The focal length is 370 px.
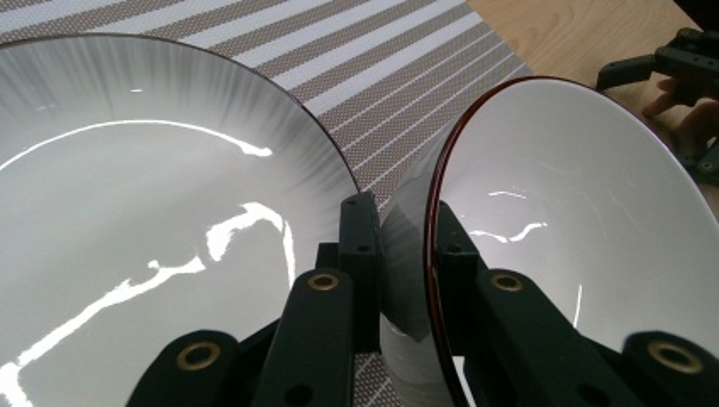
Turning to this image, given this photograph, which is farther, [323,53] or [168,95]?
[323,53]

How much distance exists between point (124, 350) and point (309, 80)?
16.4cm

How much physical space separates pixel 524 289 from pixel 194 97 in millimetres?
165

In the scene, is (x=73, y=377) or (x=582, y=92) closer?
(x=582, y=92)

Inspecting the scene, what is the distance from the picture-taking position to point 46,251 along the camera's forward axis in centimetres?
14.1

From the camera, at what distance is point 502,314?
0.200ft

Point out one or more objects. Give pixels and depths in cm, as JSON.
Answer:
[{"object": "striped mat", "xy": [407, 58], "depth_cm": 25.6}, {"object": "white plate", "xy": [153, 221], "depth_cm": 15.8}, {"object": "white bowl", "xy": [585, 229], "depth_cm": 15.5}]

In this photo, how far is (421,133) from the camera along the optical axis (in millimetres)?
234

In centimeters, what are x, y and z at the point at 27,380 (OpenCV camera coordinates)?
(-11.4, 6.1, 12.6)

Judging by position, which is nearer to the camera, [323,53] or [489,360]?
[489,360]

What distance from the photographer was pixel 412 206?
8.4cm

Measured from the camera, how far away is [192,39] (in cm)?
20.3

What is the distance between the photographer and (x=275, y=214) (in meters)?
0.174

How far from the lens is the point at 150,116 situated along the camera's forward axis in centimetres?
16.8

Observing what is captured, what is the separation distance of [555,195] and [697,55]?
0.810 feet

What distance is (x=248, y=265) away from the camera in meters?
0.163

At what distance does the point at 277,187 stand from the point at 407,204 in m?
0.104

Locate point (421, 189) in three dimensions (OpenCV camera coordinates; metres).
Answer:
(0.014, -0.003, 0.083)
